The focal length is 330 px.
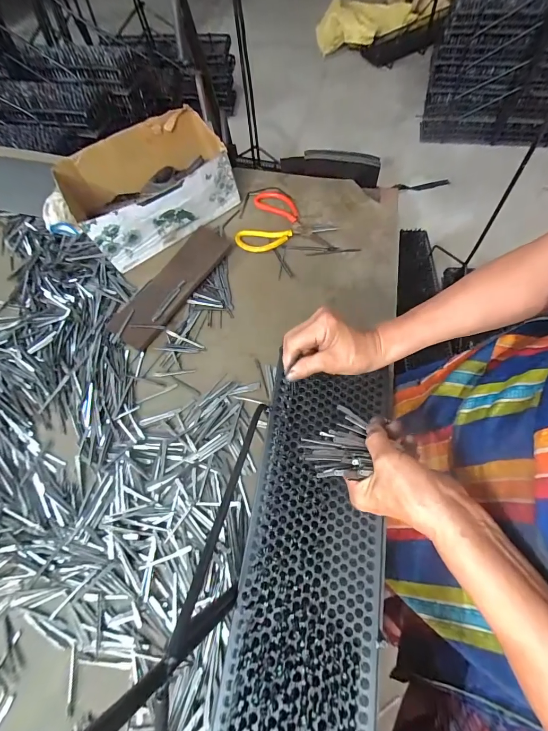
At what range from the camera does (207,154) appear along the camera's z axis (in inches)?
27.79

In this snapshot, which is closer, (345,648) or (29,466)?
(345,648)

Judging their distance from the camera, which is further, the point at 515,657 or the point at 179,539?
the point at 179,539

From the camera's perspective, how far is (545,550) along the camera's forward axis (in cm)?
25.0

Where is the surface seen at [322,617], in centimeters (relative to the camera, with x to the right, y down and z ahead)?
(4.8, 24.8, 32.7)

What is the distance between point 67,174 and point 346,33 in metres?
1.870

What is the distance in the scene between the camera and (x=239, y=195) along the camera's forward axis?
0.646 metres

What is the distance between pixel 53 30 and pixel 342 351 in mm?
1601

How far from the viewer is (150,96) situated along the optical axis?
1155 millimetres

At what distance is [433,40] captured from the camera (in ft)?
5.092

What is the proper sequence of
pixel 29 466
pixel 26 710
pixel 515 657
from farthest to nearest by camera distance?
1. pixel 29 466
2. pixel 26 710
3. pixel 515 657

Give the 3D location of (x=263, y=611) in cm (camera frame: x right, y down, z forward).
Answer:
(-1.0, 24.6, 33.5)

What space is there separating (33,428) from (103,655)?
1.054ft

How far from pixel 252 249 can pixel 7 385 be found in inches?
18.43

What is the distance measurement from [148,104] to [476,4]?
43.22 inches

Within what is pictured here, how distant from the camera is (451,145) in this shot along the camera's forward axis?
55.37 inches

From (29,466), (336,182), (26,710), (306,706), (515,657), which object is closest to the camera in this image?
(515,657)

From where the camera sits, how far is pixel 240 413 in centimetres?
49.2

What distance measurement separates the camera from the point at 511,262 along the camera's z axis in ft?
1.087

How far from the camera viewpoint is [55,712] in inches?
14.68

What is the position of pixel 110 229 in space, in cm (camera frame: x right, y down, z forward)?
(-27.3, -22.8, 55.7)

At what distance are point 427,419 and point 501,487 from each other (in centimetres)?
14.9

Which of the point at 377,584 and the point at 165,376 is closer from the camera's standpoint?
the point at 377,584
